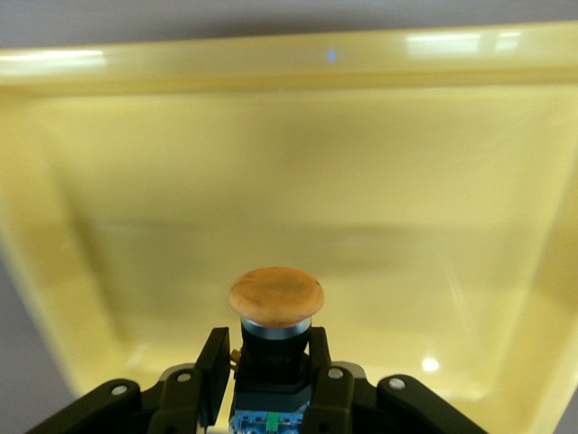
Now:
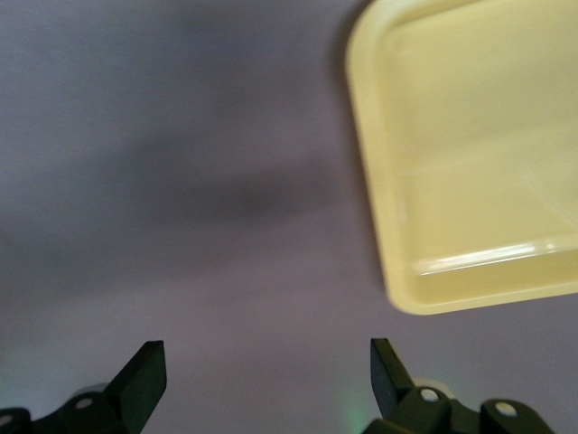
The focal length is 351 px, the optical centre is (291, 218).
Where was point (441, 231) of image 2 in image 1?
[141, 330]
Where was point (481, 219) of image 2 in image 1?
[181, 329]
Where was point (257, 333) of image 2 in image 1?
out of view
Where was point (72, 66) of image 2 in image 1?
out of view
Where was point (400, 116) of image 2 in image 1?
[62, 195]
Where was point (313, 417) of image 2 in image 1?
out of view
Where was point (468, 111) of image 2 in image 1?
[133, 209]
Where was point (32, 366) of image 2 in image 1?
out of view
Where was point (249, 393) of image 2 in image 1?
out of view
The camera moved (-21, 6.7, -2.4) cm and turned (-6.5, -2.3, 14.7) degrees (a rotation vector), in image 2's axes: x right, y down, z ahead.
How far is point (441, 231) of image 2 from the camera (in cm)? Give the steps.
In image 1: (141, 330)
Lens distortion: small
Corrected for the turn = (141, 330) rotated by (6.5, 2.3, -14.7) degrees = (189, 317)
Shift in x = 189 − 441 = -252 px
Pixels from centre = 189 − 291 = -102 px
Depth = (focal length × move right − pixels from centre × move ahead) ÷ shift = (351 × (-21) − (-102) × (-2.4)) ÷ (-252) = (-7371 − 244.8) ÷ (-252) = -7615.8 ÷ (-252) = 30.2 cm
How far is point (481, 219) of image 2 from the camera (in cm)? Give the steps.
In image 1: (181, 329)
Lens distortion: small
Corrected for the turn = (181, 329) rotated by (6.5, 2.3, -14.7) degrees = (225, 307)
Shift in x = 225 − 481 = -256 px
Pixels from centre = 225 − 291 = -66 px
Depth = (focal length × move right − pixels from centre × move ahead) ÷ shift = (351 × (-21) − (-66) × (-2.4)) ÷ (-256) = (-7371 − 158.4) ÷ (-256) = -7529.4 ÷ (-256) = 29.4 cm
